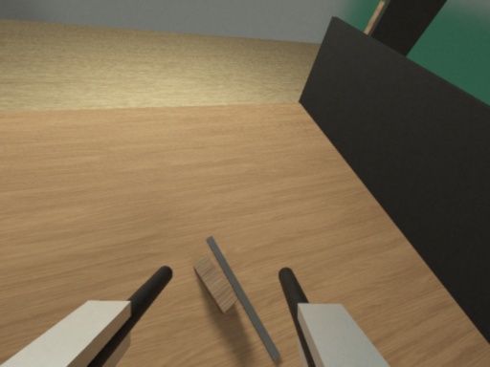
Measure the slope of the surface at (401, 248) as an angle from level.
0 degrees
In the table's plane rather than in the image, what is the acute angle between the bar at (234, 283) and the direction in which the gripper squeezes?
55 degrees
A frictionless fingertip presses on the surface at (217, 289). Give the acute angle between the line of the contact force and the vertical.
0 degrees
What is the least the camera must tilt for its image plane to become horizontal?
38 degrees
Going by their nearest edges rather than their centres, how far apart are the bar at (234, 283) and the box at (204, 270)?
0.4 inches
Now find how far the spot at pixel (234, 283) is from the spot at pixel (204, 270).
3.3 inches
